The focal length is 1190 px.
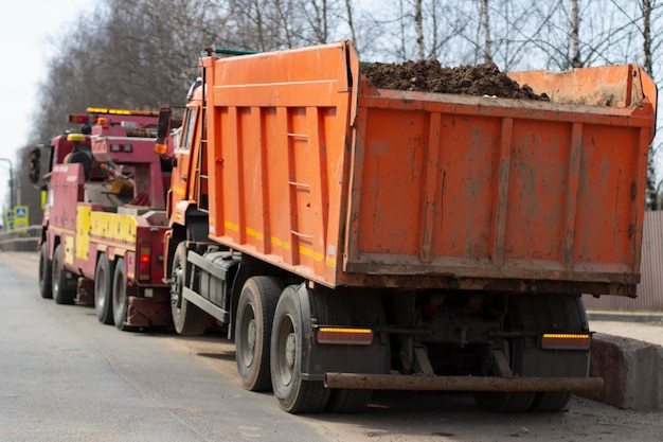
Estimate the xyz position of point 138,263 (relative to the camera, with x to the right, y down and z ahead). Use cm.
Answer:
(-245, 54, 1500)

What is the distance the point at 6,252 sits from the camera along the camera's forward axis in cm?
5741

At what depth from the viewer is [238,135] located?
11344 mm

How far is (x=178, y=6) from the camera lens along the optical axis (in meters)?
32.8

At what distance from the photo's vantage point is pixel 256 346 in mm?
10398

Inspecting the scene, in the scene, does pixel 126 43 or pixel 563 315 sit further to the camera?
pixel 126 43

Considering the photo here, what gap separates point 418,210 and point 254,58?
2.96m

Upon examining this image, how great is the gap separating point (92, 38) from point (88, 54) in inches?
67.4

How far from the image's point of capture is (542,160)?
8930mm

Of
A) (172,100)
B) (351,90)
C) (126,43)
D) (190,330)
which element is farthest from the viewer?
(126,43)

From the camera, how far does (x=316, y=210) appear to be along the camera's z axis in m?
9.10

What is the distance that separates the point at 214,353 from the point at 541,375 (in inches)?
204

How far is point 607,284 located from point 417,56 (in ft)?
48.4

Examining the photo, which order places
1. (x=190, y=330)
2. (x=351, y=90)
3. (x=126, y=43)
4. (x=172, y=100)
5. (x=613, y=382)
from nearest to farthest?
(x=351, y=90), (x=613, y=382), (x=190, y=330), (x=172, y=100), (x=126, y=43)

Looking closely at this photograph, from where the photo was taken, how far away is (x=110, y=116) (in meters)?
19.9

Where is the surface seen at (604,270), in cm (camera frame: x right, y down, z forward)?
(209, 38, 907)

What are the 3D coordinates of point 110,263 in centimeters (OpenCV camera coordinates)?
(-311, 60, 1670)

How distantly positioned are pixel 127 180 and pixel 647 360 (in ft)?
33.1

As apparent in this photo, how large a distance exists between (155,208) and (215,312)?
5005 millimetres

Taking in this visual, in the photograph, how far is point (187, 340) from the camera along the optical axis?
1513 centimetres

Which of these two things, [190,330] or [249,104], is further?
[190,330]

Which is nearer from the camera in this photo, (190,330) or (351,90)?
(351,90)

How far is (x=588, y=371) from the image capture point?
385 inches
